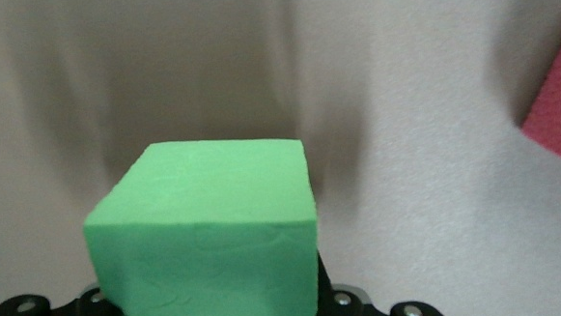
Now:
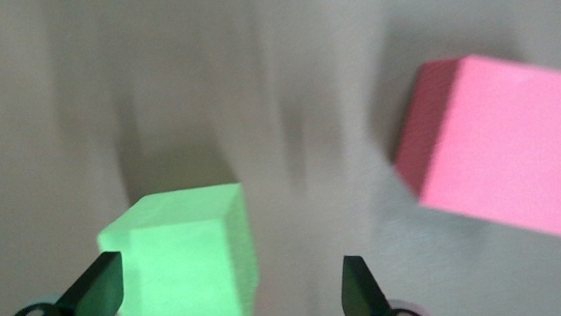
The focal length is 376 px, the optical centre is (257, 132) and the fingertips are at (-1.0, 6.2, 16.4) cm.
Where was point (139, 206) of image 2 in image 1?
[146, 163]
